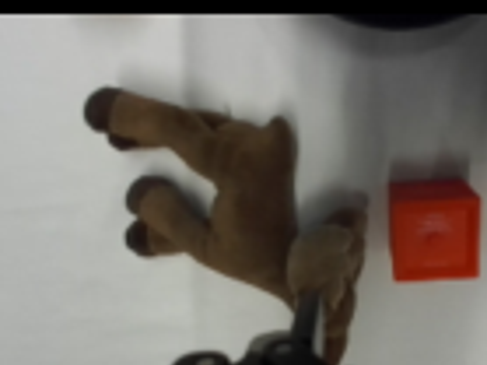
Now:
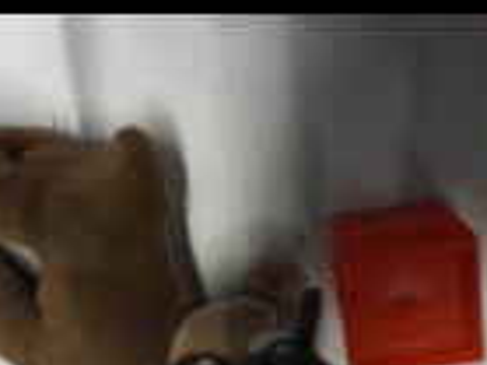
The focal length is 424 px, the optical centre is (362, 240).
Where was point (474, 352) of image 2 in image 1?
[472, 271]
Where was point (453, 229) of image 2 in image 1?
[466, 193]
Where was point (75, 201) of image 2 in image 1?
[247, 157]
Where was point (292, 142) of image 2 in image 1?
[369, 132]
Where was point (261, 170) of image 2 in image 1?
[347, 148]
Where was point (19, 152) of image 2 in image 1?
[214, 126]
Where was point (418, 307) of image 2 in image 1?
[441, 238]
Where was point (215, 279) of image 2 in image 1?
[309, 215]
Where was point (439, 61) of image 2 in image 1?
[467, 88]
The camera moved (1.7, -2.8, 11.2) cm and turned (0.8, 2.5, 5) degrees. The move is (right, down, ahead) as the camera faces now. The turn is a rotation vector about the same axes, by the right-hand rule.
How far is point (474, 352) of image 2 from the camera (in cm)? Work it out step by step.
Same point in image 1: (472, 271)
Lens distortion: small
Without the rotation = (472, 271) rotated by (-0.8, -2.5, -5) degrees = (455, 268)
Parallax in y = 268 − 352 = -84 px
Pixels from centre = 268 − 240 = 28 px
Depth = (focal length × move down − pixels from centre × move ahead) ÷ parallax = (424 × (-2.8) − 28 × 11.2) ÷ (-84) = (-1187.2 − 313.6) ÷ (-84) = -1500.8 ÷ (-84) = 17.9 cm
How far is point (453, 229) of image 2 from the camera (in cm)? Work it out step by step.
Same point in image 1: (466, 193)
Lens distortion: small
Without the rotation = (466, 193) rotated by (-0.8, -2.5, -5) degrees = (442, 191)
Parallax in y = 191 − 229 = -38 px
Pixels from centre = 191 − 240 = -49 px
Depth = (focal length × move down − pixels from centre × move ahead) ÷ parallax = (424 × (-2.8) − (-49) × 11.2) ÷ (-38) = (-1187.2 − (-548.8)) ÷ (-38) = -638.4 ÷ (-38) = 16.8 cm
